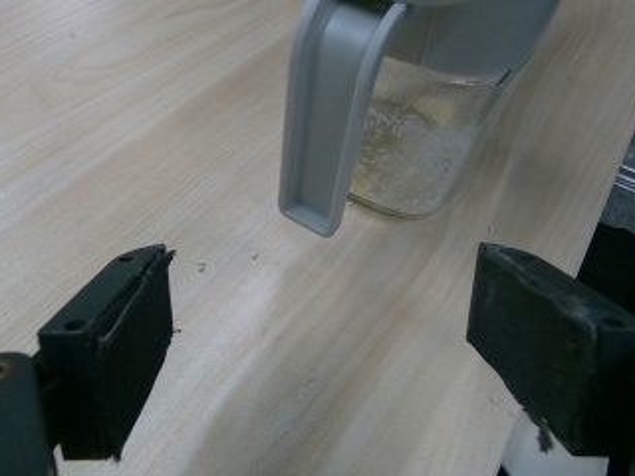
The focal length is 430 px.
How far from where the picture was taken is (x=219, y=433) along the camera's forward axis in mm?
130

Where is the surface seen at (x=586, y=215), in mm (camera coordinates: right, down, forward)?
(116, -10, 194)

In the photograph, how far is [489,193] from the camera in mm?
197

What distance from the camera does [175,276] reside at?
0.16 m

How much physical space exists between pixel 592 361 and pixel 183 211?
0.492 ft

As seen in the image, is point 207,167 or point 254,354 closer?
point 254,354

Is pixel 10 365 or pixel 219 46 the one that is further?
pixel 219 46

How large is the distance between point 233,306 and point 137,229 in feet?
0.17

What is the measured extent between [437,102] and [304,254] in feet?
0.24

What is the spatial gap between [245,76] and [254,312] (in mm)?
142

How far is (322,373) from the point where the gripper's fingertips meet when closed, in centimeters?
4.8

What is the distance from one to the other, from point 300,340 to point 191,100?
0.14 meters

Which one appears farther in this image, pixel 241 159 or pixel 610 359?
pixel 241 159

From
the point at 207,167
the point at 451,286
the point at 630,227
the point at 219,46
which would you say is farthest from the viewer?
the point at 630,227

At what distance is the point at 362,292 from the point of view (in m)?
0.16

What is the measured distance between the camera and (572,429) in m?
0.07

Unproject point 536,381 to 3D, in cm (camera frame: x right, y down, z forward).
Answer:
(4.0, 2.6, 8.1)

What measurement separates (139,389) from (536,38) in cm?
14.2

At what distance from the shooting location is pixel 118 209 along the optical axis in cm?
17.5

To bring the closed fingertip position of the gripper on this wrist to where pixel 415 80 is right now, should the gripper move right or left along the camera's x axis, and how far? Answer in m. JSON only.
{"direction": "right", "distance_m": 0.028}

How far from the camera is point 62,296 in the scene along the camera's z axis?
0.494ft

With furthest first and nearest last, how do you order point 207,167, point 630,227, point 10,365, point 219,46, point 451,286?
point 630,227, point 219,46, point 207,167, point 451,286, point 10,365

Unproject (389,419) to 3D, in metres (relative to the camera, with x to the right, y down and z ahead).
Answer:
(0.023, 0.057, 0.137)

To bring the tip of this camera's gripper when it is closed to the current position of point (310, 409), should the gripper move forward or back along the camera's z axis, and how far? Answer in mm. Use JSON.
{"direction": "forward", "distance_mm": 22}

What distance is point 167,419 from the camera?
0.13 m

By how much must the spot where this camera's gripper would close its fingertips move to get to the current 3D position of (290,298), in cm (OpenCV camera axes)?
(-1.2, 1.5, 4.5)

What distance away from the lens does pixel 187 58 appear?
241 millimetres
